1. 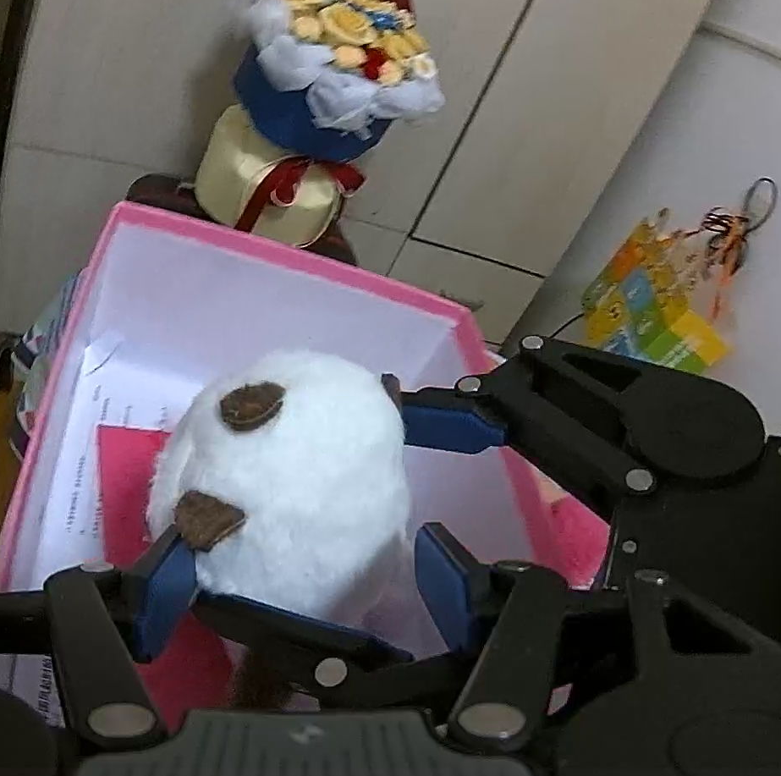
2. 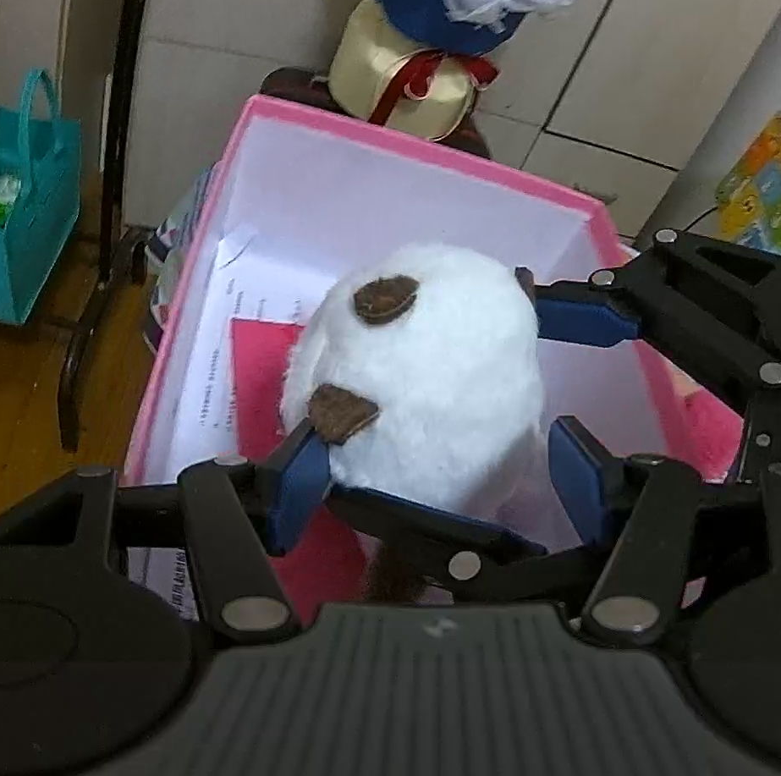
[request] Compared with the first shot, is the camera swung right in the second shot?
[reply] no
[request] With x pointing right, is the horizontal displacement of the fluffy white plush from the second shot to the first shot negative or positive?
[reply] negative
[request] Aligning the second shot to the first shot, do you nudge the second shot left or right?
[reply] left
